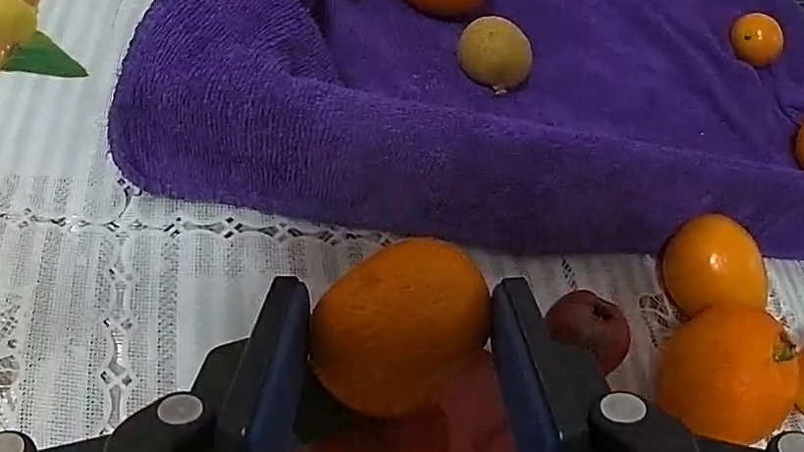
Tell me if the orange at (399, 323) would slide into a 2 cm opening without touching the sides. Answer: No
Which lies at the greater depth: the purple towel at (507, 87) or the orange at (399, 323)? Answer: The purple towel
